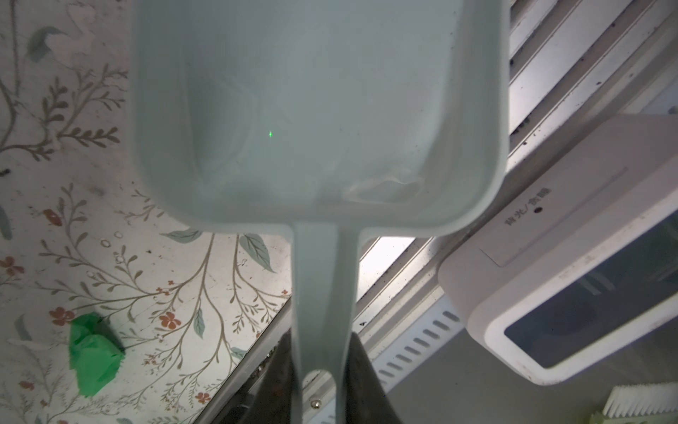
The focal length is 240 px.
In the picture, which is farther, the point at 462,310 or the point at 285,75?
the point at 462,310

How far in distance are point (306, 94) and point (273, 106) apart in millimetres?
16

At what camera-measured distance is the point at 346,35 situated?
10.4 centimetres

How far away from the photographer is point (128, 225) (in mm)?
150

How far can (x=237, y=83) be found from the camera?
0.102m

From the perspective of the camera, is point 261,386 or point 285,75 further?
point 285,75

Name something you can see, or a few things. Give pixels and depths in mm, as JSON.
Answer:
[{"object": "white clock", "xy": [477, 293], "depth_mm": 130}, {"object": "small grey Chinese label", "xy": [528, 207], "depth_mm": 132}]

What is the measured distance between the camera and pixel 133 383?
8.34 inches

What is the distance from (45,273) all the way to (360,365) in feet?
0.722

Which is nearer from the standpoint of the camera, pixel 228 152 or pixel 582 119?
pixel 228 152

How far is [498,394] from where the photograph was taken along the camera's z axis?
23.3cm

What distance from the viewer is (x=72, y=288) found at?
0.553 feet

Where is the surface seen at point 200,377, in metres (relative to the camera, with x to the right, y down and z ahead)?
(-0.104, 0.139, 0.211)

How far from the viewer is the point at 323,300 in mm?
78

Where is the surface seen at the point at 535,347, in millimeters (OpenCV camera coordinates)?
(117, 69, 128)

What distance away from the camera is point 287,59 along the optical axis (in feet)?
0.339

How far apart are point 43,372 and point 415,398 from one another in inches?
13.17

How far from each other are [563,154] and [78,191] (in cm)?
28.4
